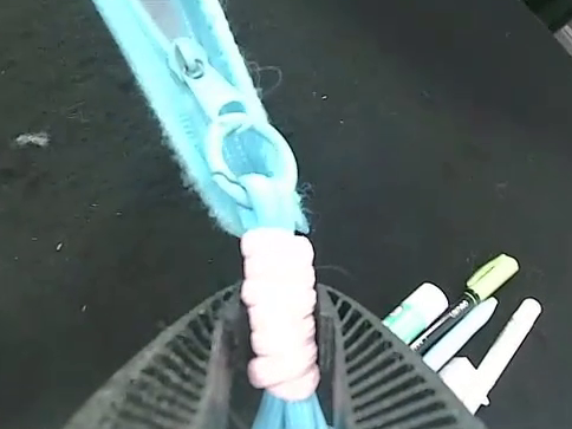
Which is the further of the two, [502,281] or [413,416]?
[502,281]

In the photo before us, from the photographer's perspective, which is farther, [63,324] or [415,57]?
[415,57]

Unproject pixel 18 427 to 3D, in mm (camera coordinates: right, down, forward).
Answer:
(-133, 106, 275)

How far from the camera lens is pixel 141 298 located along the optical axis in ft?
0.99

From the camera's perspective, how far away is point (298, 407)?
126 millimetres

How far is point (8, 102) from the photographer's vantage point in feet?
1.03

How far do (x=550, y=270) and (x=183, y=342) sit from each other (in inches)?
12.77

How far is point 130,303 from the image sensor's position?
0.986ft

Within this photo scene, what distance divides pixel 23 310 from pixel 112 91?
134 mm

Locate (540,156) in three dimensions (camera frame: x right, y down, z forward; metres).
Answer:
(0.186, -0.042, 0.383)

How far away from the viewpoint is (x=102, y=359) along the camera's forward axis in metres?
0.29

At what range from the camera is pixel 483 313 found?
340 mm

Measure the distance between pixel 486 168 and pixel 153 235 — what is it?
0.23m

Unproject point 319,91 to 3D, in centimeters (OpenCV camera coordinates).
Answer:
(2.3, -8.3, 36.0)

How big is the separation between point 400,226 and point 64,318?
0.671ft

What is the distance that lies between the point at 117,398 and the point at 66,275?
22.5 cm

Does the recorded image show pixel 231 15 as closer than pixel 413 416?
No

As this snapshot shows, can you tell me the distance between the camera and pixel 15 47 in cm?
32.4

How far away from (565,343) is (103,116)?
0.33 m

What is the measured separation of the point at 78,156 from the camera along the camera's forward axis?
1.033ft

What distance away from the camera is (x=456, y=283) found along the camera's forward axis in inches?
13.53

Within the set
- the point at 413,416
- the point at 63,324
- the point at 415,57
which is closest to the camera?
the point at 413,416

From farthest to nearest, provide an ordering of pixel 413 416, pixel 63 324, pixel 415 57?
pixel 415 57 → pixel 63 324 → pixel 413 416
